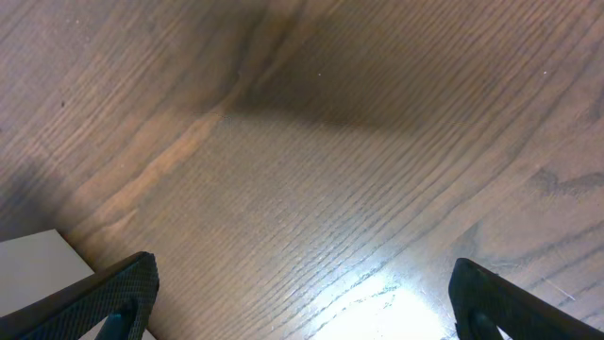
Work out how far the gripper fingertips are from the white box at 39,269.

0.240 m

